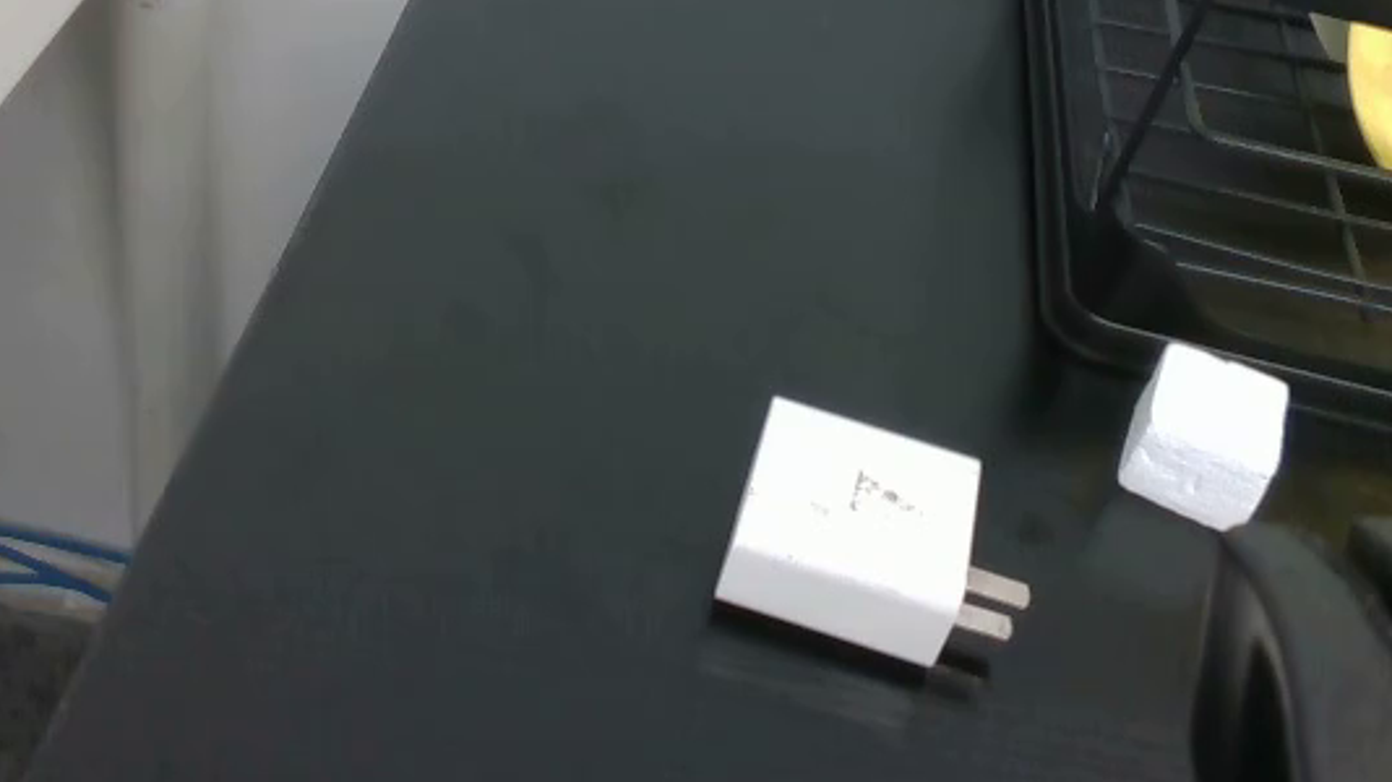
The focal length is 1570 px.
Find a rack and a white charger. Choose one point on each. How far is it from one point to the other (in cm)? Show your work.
Rack: at (1223, 212), depth ≈ 52.1 cm
White charger: at (858, 517), depth ≈ 35.8 cm
Gap across the image ≈ 15.3 cm
Depth gap = 52.1 − 35.8 = 16.3 cm
Total distance = √(gap across the image² + depth gap²) = √(15.3² + 16.3²) = 22.4 cm
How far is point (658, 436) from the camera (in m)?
0.40
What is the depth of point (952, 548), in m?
0.36
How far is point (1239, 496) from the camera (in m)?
0.41
